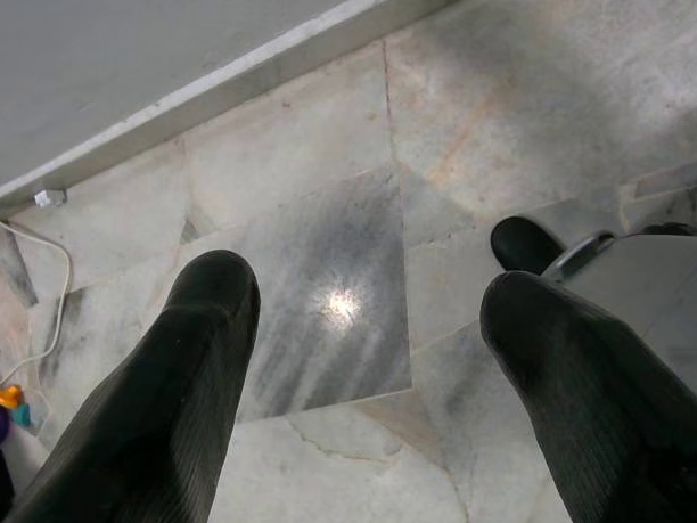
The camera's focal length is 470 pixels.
Q1. Work out how far pixel (218, 136) is from the camera's viewpoint.
A1. about 74.3 centimeters

Q2. How far from the camera would you say pixel (456, 63) is?
A2. about 61.5 centimeters

Q3. Need to know if pixel (462, 11) is further from the camera than pixel (591, 316). Write 1 for yes and 0 for no.
A3. 1

Q4. From the camera, how far is pixel (167, 147)?
A4. about 77.9 centimeters

Q5. what is distance of pixel (105, 32) to the camera
A5. about 50.2 centimeters

Q6. Let me know the depth of pixel (16, 331).
A6. about 95.8 centimeters

